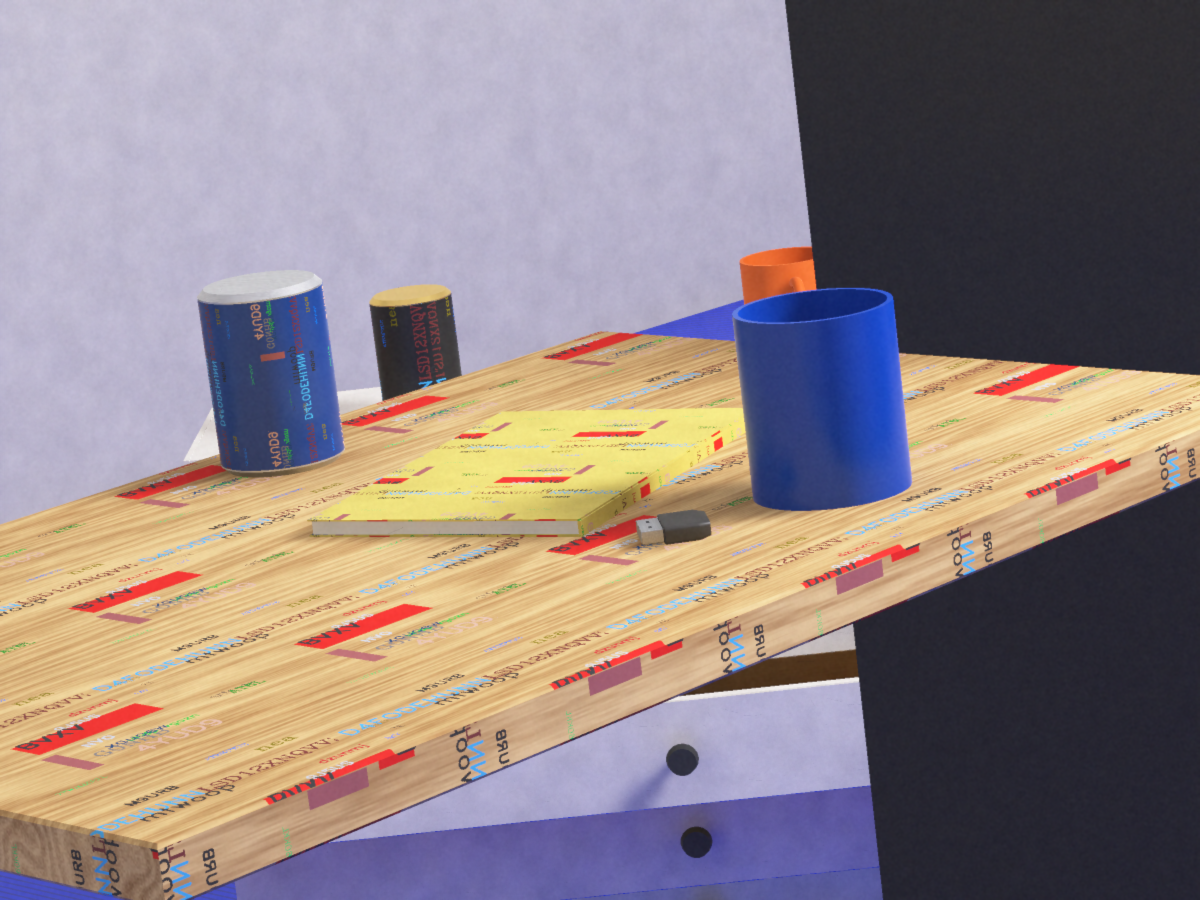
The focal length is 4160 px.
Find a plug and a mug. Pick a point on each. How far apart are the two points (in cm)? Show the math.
Plug: at (674, 527), depth: about 217.0 cm
Mug: at (822, 399), depth: about 219.1 cm
Offset in the image plane: about 10.3 cm
Depth offset = 219.1 - 217.0 = 2.1 cm
Total distance = sqrt(offset in the image plane^2 + depth offset^2) = sqrt(10.3^2 + 2.1^2) = 10.5 cm
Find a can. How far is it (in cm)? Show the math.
Pixel: (271, 373)
Edge pixels: (257, 273), (286, 474)
Size in pixels = sqrt((286 - 257)^2 + (474 - 273)^2) = 203 px
Actual size: about 12.0 cm
Depth = focal length * actual size / size in pixels = 4160 * 12.0 / 203 = 245.9 cm
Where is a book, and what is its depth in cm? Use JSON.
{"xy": [534, 474], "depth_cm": 232.3}
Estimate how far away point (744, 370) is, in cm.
221.6
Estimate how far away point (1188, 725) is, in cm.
277.8
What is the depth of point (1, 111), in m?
5.75
